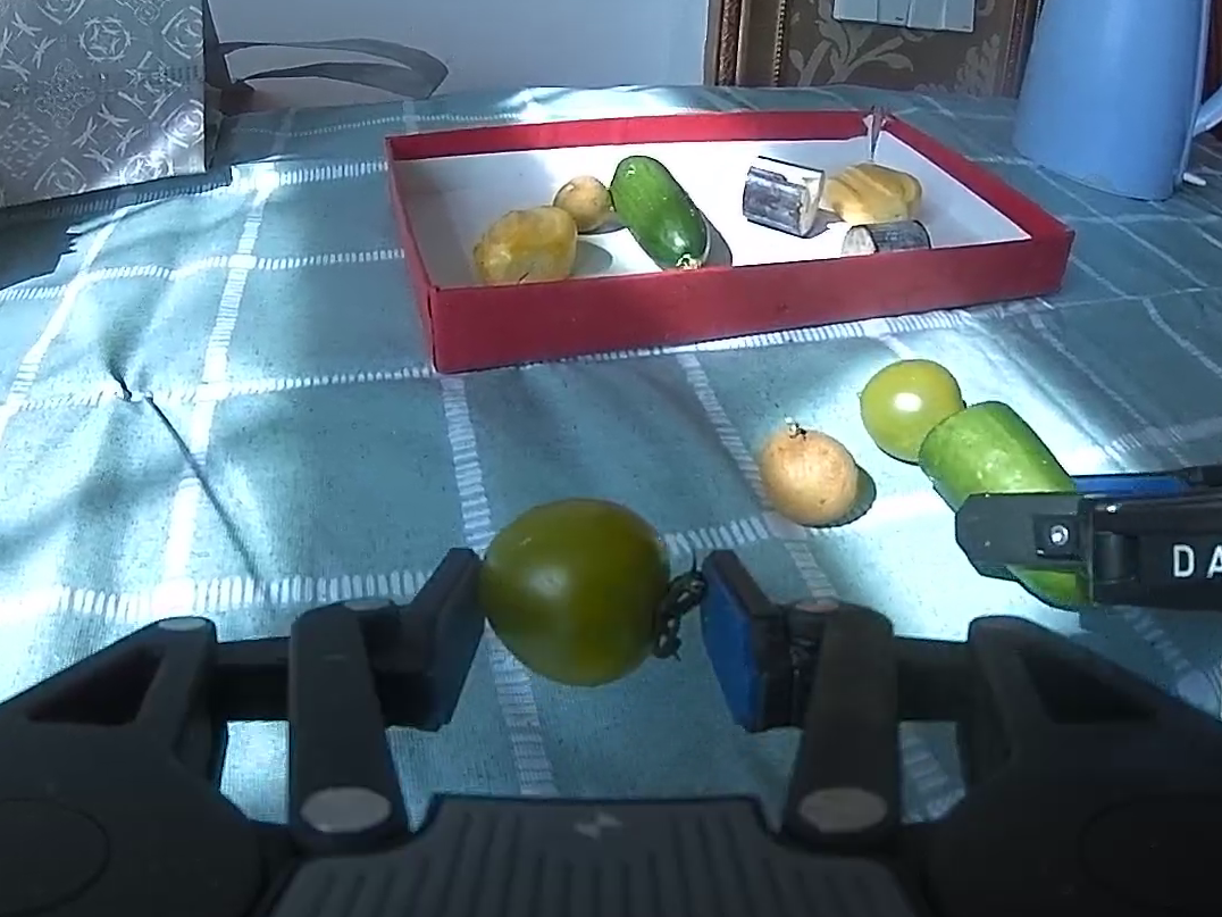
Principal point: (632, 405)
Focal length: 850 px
Q1. How many meters is the cucumber from the camera along each axis? The axes are x right, y down, z forward; give signed x, y, z.
A1. (0.028, -0.066, 0.370)

Q2. Where in 3D space is the blue kettle, relative to the camera? Use the camera axes x right, y down, z forward and give the answer in meters.
A2. (0.396, -0.230, 0.508)

